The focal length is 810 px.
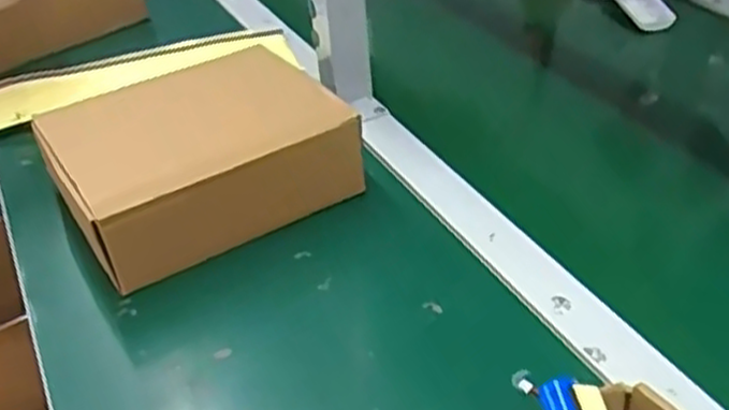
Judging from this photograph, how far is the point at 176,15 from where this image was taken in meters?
1.068

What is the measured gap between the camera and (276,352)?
1.781 ft

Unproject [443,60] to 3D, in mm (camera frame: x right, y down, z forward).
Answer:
(129, -235, 1319)

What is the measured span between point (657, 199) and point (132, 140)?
2.435 ft

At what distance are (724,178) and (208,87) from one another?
2.359 feet

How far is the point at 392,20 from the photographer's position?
117.1 centimetres

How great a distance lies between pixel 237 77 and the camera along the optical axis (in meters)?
0.693

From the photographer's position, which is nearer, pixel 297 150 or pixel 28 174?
pixel 297 150

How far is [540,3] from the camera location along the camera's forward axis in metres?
1.279

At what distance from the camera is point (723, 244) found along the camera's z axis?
3.538ft

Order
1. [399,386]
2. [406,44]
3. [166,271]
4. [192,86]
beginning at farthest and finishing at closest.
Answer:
[406,44] → [192,86] → [166,271] → [399,386]

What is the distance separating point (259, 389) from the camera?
538 millimetres

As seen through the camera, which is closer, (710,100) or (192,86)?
(192,86)

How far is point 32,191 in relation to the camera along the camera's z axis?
2.243ft

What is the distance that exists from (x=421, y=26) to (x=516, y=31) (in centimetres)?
20.0

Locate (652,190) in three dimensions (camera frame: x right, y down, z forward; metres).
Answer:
(0.403, -0.020, 1.137)

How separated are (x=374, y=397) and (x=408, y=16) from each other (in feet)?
2.484

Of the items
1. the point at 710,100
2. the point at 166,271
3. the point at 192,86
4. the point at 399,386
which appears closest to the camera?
the point at 399,386

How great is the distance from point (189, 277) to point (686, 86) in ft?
2.243

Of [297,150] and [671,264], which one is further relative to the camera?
[671,264]

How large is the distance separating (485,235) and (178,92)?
294mm

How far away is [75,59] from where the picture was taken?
34.63 inches

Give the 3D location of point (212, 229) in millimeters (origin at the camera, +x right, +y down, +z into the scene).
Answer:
(-109, 17, 582)
